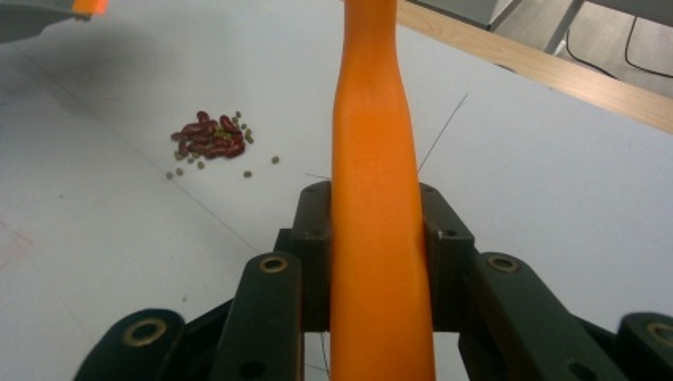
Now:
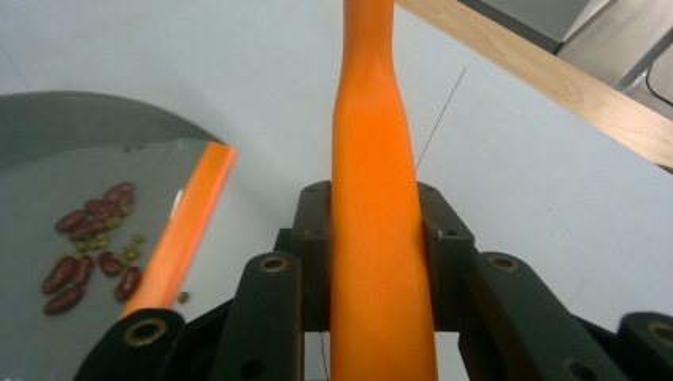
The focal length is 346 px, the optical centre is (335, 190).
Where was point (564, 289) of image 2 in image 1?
hidden
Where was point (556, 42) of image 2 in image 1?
[485, 25]
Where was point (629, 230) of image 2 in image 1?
[453, 92]
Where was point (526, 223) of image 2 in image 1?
hidden
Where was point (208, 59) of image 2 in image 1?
[158, 32]
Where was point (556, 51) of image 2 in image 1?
[487, 33]
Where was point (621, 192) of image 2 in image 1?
[451, 73]
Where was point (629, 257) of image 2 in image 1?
[451, 106]
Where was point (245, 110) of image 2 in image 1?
[187, 57]
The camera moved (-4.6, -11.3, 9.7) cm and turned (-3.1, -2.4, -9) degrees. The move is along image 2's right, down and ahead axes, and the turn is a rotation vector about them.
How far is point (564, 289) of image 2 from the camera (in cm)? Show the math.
Match in image 1: hidden, so can't triangulate
Estimated depth: about 18.6 cm
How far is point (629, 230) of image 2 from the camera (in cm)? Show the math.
Match in image 1: (453, 92)
Lens distortion: small
With the camera's turn undone = (453, 92) rotated by (3.1, 2.4, 9) degrees = (487, 91)
Shift in x = 487 - 629 = -142 px
Pixels from centre = 487 - 335 = 152 px
Depth = (focal length * move right - pixels from centre * move ahead) / shift = (346 * (-4.6) - 152 * 9.7) / (-142) = (-1591.6 - 1474.4) / (-142) = -3066 / (-142) = 21.6 cm
